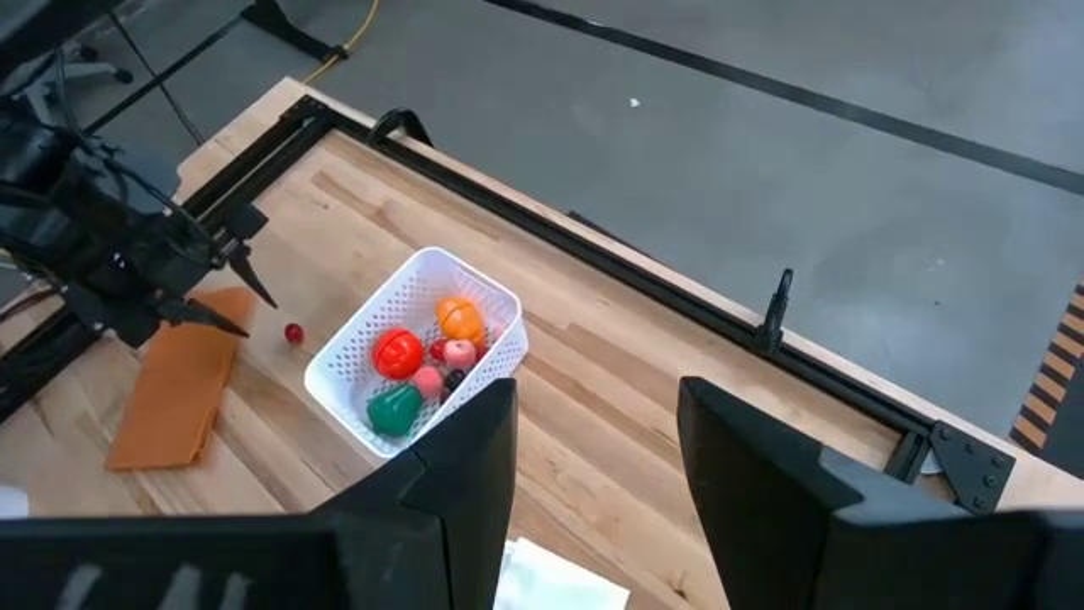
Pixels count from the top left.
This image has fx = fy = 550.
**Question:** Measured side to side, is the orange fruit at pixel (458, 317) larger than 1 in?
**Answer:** Yep.

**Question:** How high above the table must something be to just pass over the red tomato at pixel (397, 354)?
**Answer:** 1.9 in.

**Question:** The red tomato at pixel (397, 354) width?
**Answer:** 2.0 in.

